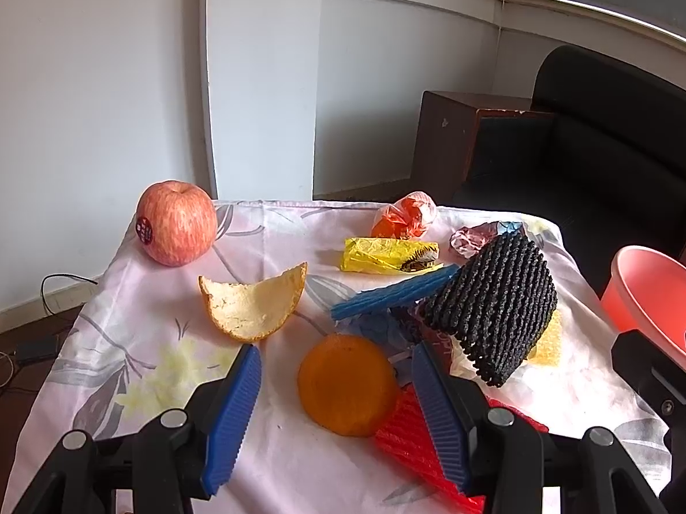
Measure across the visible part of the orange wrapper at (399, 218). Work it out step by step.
True size ≈ 4.0 cm
Opposite edges: (391, 204), (411, 239)
Size in the image = sqrt((411 - 391)^2 + (239 - 204)^2) = 40 px
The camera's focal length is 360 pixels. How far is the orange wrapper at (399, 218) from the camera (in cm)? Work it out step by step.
Depth = focal length * true size / size in the image = 360 * 4.0 / 40 = 36.0 cm
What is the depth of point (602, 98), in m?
0.830
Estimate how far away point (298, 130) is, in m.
0.865
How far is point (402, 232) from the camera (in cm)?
34.9
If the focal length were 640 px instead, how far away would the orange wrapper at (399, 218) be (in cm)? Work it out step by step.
Depth = focal length * true size / size in the image = 640 * 4.0 / 40 = 64.0 cm
